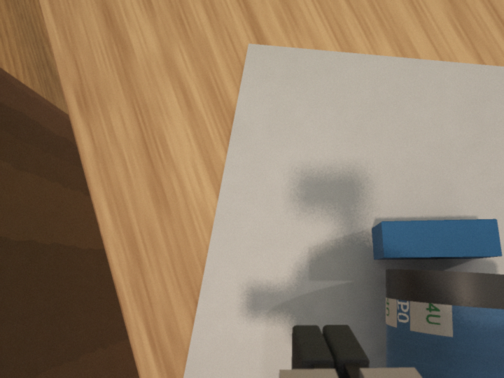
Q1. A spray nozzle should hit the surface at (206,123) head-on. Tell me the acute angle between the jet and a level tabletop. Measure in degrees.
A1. 90

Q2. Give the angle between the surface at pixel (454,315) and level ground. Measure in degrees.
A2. 22

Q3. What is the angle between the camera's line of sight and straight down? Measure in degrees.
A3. 14

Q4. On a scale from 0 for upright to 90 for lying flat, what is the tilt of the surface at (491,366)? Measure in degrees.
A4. 89

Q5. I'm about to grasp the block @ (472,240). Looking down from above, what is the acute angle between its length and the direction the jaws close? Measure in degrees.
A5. 0

